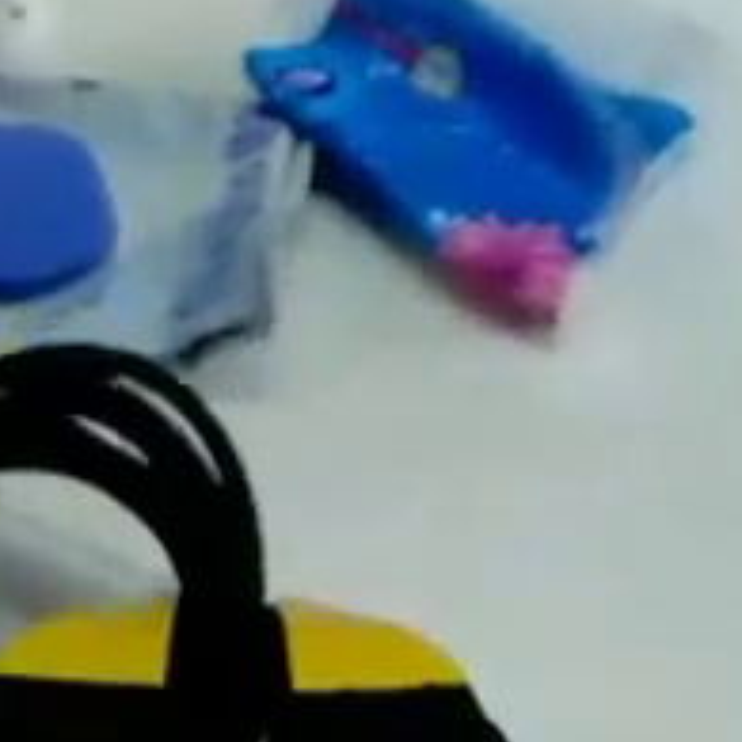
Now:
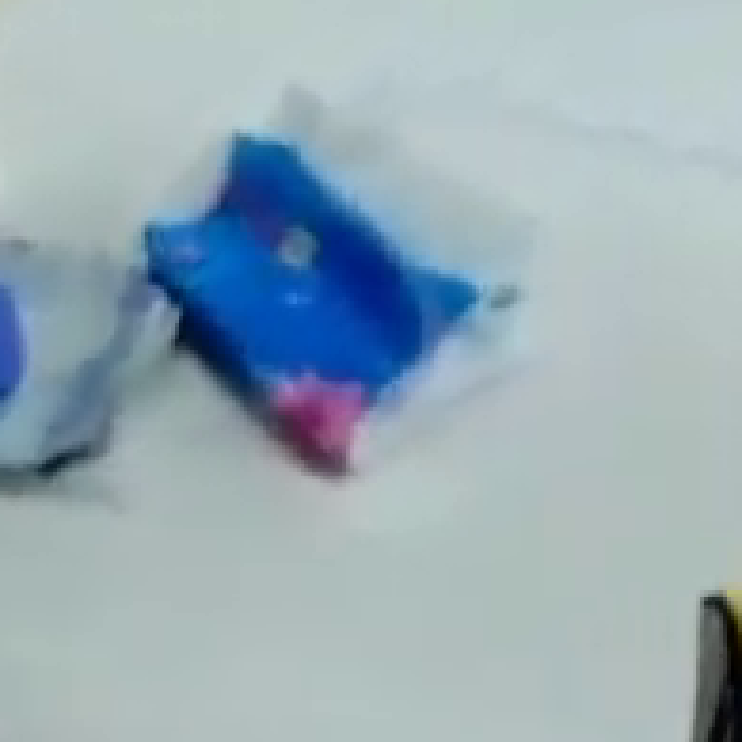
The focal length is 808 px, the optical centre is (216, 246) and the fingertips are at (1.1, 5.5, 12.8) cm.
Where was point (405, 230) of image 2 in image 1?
[577, 46]
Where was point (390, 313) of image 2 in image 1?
[571, 143]
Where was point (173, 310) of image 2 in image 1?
[301, 148]
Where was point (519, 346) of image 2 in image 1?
[695, 184]
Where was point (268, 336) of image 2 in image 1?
[427, 174]
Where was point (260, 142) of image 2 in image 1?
out of view
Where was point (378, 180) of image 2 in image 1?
out of view
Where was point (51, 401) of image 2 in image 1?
[165, 272]
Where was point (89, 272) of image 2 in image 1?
[177, 111]
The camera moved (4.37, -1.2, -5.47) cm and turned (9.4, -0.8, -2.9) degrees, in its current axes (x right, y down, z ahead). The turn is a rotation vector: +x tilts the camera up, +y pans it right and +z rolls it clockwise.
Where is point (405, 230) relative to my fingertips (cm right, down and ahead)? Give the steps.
In image 1: (577, 46)
Lens distortion: too large to triangulate
Depth ≈ 27.1 cm
Right of the camera = (x - centre x) * depth / focal length = (405 - 216) * 27.1 / 808 = 6.3 cm
Down from the camera = (y - centre y) * depth / focal length = (230 - 246) * 27.1 / 808 = -0.5 cm
From the fingertips = (right, down, depth) - fingertips = (6.3, -0.5, 27.1) - (1.1, 5.5, 12.8) = (5.2, -6.0, 14.3) cm
Between the fingers? no
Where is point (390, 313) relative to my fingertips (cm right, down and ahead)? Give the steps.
In image 1: (571, 143)
Lens distortion: too large to triangulate
Depth ≈ 26.3 cm
Right of the camera = (x - centre x) * depth / focal length = (390 - 216) * 26.3 / 808 = 5.7 cm
Down from the camera = (y - centre y) * depth / focal length = (313 - 246) * 26.3 / 808 = 2.2 cm
From the fingertips = (right, down, depth) - fingertips = (5.7, 2.2, 26.3) - (1.1, 5.5, 12.8) = (4.6, -3.3, 13.5) cm
Between the fingers? no
